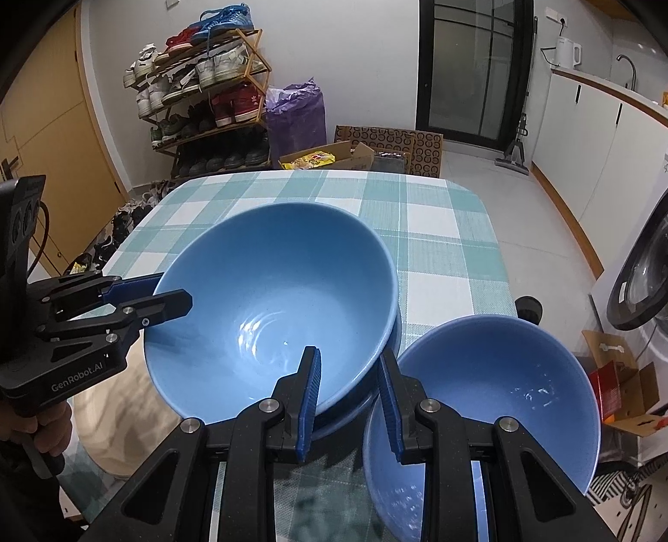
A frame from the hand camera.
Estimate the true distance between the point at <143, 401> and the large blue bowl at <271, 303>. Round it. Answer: About 0.19 m.
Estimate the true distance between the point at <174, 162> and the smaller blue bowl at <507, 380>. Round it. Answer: About 1.68 m.
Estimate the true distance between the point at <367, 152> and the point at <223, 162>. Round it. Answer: About 0.68 m.
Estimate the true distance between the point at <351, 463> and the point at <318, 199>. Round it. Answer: About 0.38 m.
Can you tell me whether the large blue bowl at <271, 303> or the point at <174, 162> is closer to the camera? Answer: The large blue bowl at <271, 303>.
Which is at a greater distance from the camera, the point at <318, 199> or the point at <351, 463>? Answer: The point at <318, 199>.
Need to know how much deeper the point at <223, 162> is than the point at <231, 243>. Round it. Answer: About 0.90 m.
